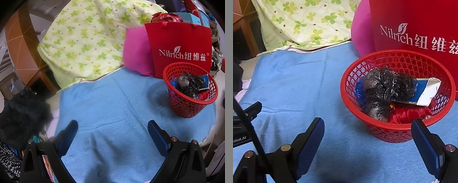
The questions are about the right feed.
How far from the camera would you say the red paper bag at pixel (426, 29) is?
A. 0.456 m B. 0.266 m
B
Can you tell how far pixel (300, 95) is from the camera?
A. 0.166 m B. 0.297 m C. 0.534 m D. 0.957 m
C
Find the depth of pixel (371, 170).
A. 0.438 m B. 0.279 m
B
How far does pixel (294, 68) lie from the point of view of this shot?
A. 1.264 m B. 0.747 m
B
Hey, which is nearer the camera, pixel (336, 80) or pixel (453, 75)?
A. pixel (453, 75) B. pixel (336, 80)
A
How far into the scene is pixel (452, 125), counting from the camera?
A. 0.548 m B. 2.017 m C. 1.052 m D. 0.286 m
D
